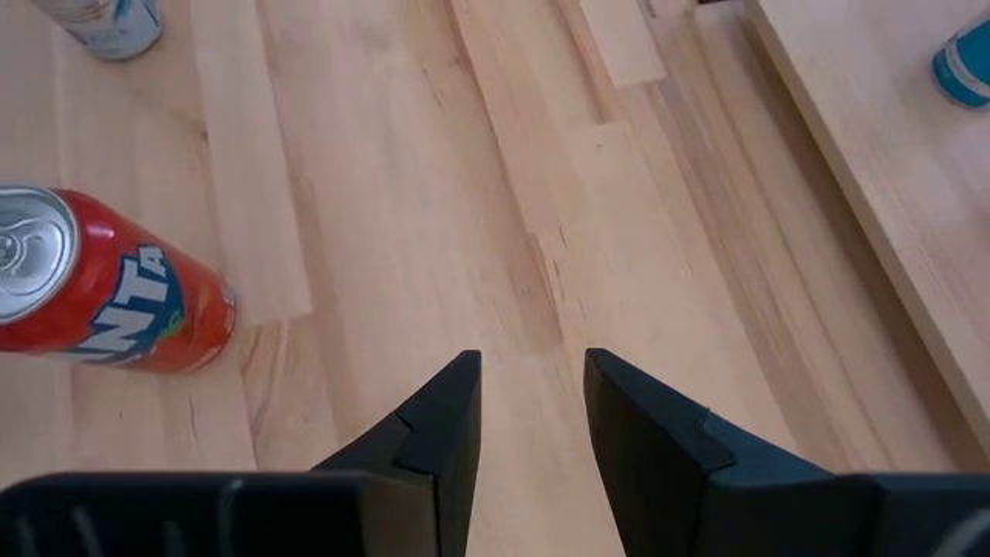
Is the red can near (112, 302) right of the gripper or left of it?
The red can near (112, 302)? left.
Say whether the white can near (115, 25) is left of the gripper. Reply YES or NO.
YES.
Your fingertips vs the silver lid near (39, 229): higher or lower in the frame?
The fingertips are lower in the frame.
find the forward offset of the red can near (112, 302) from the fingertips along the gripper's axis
Approximately 8.1 centimeters.
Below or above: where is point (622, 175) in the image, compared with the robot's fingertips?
Point (622, 175) appears above the robot's fingertips in the image.
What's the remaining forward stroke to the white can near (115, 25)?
Around 25.6 centimeters to go.
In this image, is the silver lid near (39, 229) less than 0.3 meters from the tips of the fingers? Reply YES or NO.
YES.
